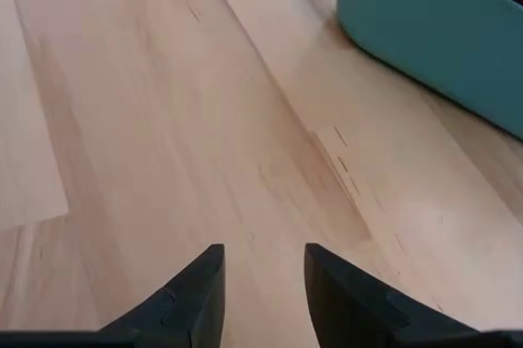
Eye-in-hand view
Along its own axes, the gripper should go toward the basket at column 475, row 54 by 158 mm right and 63 mm up.
To be level with the basket at column 475, row 54, the gripper must still advance 163 mm.
